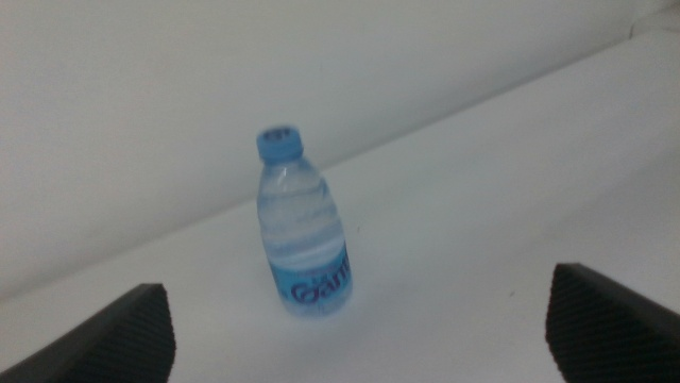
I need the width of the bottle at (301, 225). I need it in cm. 5.8
